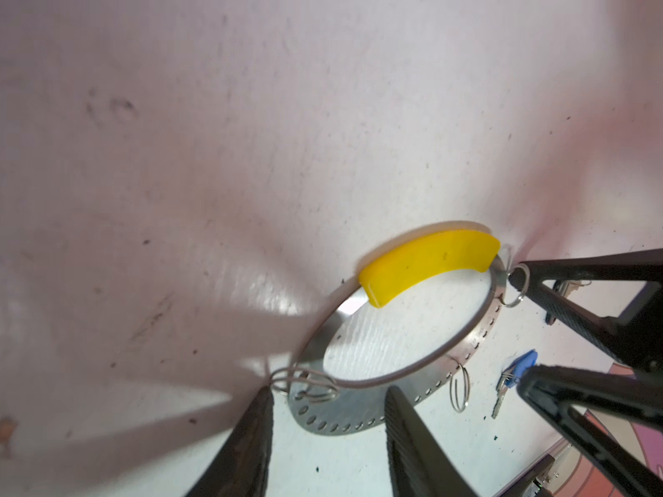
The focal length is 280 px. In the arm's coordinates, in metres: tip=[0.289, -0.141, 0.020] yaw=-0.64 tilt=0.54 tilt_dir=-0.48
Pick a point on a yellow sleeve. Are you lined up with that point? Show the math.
Yellow sleeve: pixel (428, 265)
Where the gripper would land: (309, 379)
Gap right in the image ≈ 0.053 m
Gap up in the image ≈ 0.033 m
Image right, in the arm's axes = (cos(yaw), sin(yaw)) = (cos(-0.64), sin(-0.64)) = (0.802, -0.597)
Image up, in the arm's axes = (-sin(yaw), cos(yaw)) = (0.597, 0.802)
Move = gap right × image right + gap up × image up = 0.053 × (0.802, -0.597) + 0.033 × (0.597, 0.802) = (0.062, -0.005) m
Goal = tip + move = (0.289, -0.141) + (0.062, -0.005) = (0.351, -0.146) m
Distance to move = √(0.062² + (-0.005)²) = 0.062 m
Lined up (within 0.02 m)? 0.062 ≥ 0.02, so no
